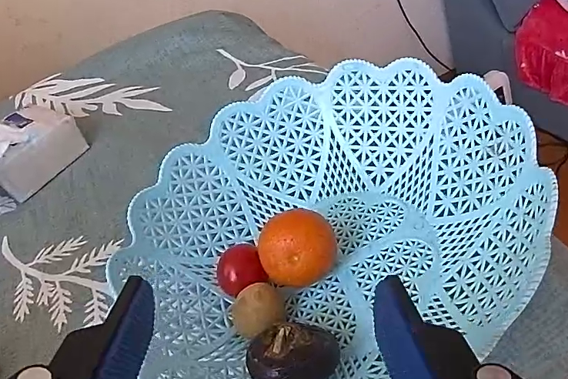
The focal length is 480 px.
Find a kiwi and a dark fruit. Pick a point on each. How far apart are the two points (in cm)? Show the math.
Kiwi: at (258, 307), depth ≈ 21.9 cm
Dark fruit: at (292, 360), depth ≈ 18.3 cm
Gap across the image ≈ 1.9 cm
Depth gap = 21.9 - 18.3 = 3.6 cm
Distance = √(gap across the image² + depth gap²) = √(1.9² + 3.6²) = 4.1 cm
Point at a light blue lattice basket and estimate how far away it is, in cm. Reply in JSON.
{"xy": [343, 94], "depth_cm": 28.5}
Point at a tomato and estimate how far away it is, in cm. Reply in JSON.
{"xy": [239, 267], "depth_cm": 24.1}
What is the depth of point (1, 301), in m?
0.314
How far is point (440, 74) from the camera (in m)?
1.589
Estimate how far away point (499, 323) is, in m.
0.145
